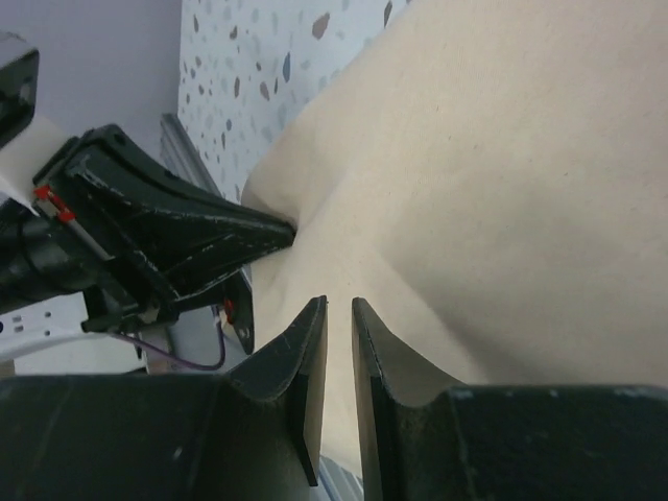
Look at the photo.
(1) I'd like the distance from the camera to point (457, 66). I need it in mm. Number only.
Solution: 140
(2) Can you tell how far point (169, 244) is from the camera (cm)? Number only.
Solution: 23.9
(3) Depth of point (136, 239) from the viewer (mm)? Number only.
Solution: 226
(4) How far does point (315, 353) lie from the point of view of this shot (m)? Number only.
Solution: 0.100
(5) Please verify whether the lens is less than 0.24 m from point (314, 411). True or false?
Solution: True.
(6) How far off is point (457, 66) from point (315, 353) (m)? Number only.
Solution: 0.108
